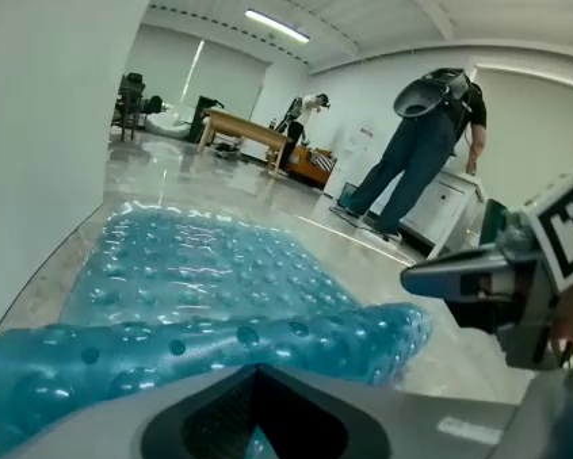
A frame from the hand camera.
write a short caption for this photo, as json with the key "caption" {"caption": "a bumpy, see-through blue mat partly rolled up on a shiny floor, with people standing in the background"}
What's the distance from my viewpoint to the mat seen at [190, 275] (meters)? roughly 0.229 m
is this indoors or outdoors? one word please indoors
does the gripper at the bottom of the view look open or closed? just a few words hard to tell from here
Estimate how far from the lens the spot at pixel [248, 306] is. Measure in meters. roughly 0.222 m
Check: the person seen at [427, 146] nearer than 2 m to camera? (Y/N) Y
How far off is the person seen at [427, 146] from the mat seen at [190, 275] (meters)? roughly 1.619 m
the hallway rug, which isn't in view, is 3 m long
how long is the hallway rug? the hallway rug is 3 m long.
